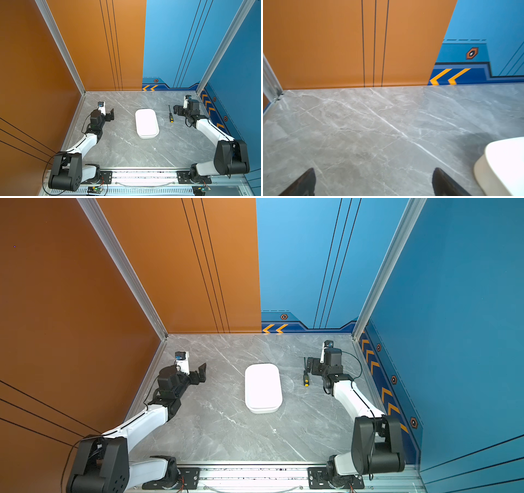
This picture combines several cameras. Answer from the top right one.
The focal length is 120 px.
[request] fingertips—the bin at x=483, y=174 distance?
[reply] around 25.8 cm
